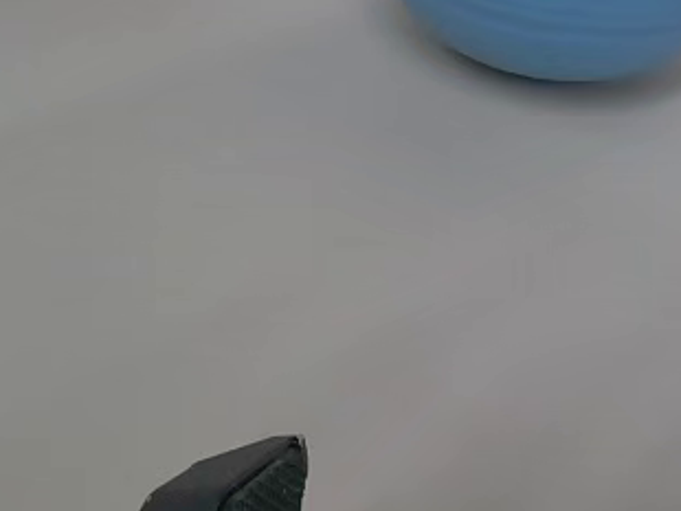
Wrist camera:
From where this photo was taken, how far away is the spot at [523, 178]?
Answer: Approximately 24.3 centimetres.
What's the z-distance of the spot at [653, 36] from the camera?
Answer: It's 24.1 centimetres away.
Of the two, the spot at [589, 233] and the spot at [394, 494], which is closest to the camera?
Answer: The nearer one is the spot at [394, 494].
Depth to the spot at [460, 323], please.
Answer: The depth is 20.0 centimetres.
Estimate depth: the spot at [574, 97].
Answer: It's 27.6 centimetres away.
